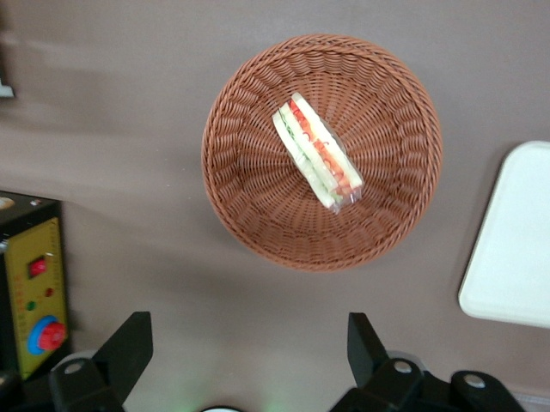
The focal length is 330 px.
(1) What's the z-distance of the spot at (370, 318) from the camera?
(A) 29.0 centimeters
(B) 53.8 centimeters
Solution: (B) 53.8 centimeters
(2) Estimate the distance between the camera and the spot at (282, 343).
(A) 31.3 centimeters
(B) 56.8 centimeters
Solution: (B) 56.8 centimeters
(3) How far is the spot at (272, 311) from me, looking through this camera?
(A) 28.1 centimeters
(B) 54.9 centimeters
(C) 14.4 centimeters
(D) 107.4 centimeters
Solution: (B) 54.9 centimeters
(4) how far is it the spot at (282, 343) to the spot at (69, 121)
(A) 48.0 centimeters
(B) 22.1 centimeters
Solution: (A) 48.0 centimeters
